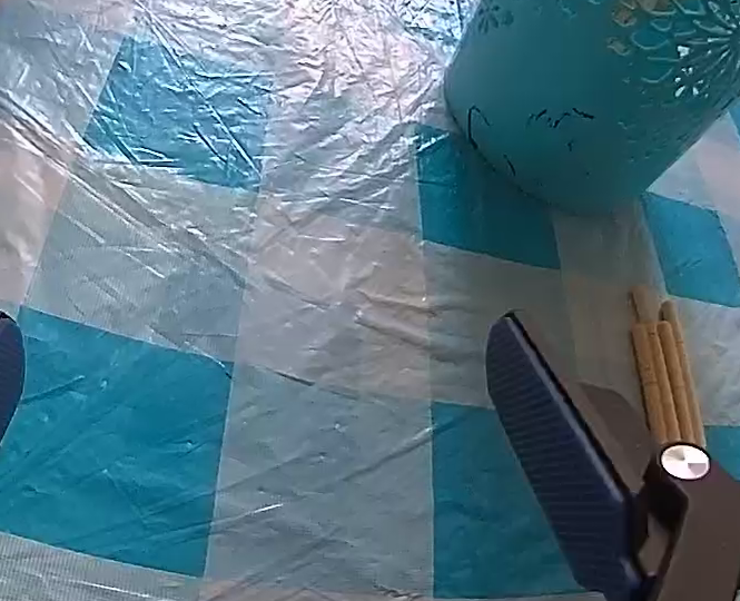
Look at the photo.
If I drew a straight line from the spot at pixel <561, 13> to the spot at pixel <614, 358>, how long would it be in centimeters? 11.6 cm
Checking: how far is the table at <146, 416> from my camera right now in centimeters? 15.6 cm
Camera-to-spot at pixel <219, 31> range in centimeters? 23.4 cm
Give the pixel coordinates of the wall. can't see any wall
